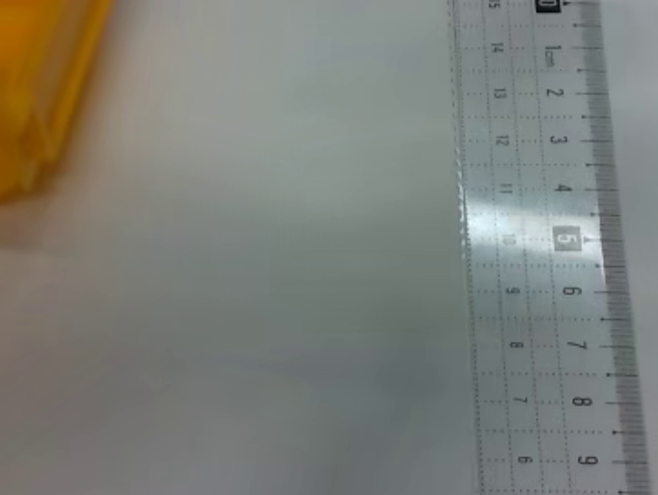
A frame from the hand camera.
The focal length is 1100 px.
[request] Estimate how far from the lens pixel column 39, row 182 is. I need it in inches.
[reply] Maybe 15.3 inches.
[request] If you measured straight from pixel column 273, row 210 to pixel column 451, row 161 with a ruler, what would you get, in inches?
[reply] Somewhere around 2.7 inches.
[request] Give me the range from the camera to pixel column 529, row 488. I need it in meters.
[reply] I'd estimate 0.315 meters.
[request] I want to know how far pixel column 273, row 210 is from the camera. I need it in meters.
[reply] It's about 0.381 meters away.
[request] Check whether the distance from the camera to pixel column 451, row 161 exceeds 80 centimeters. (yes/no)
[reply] No
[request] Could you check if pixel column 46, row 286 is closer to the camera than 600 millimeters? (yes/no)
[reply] Yes
